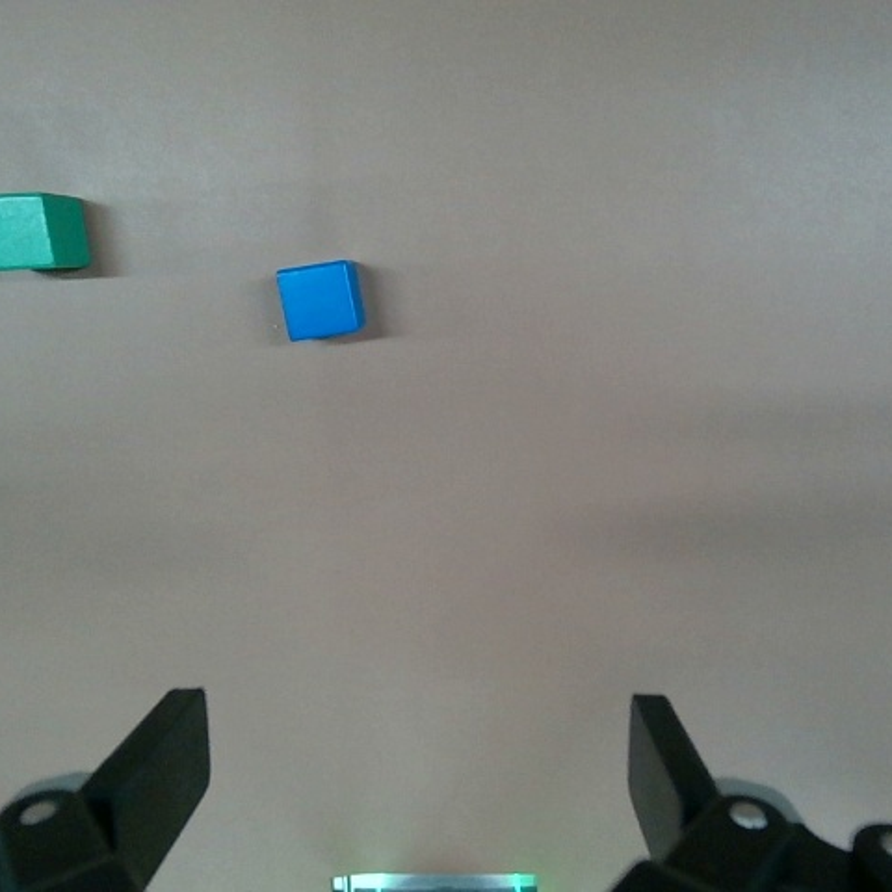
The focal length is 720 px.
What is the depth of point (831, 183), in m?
0.529
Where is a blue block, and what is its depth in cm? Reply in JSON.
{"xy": [318, 296], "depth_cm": 49.7}
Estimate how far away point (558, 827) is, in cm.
67.0
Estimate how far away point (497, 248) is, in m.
0.539
